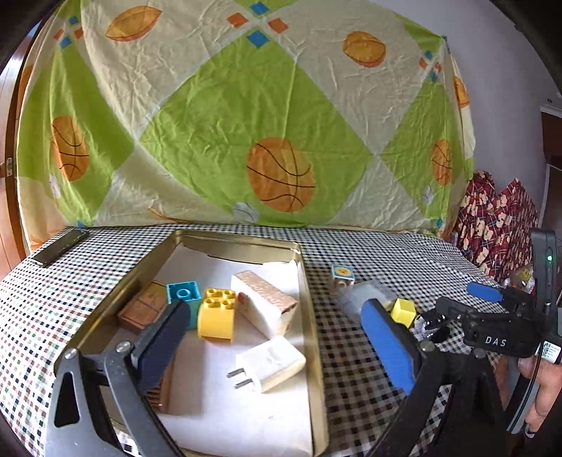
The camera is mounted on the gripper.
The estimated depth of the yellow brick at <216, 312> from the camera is eighteen centimetres.
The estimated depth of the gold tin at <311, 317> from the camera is eighteen centimetres.
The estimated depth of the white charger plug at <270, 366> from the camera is fifteen centimetres.
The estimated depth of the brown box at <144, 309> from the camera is nineteen centimetres.
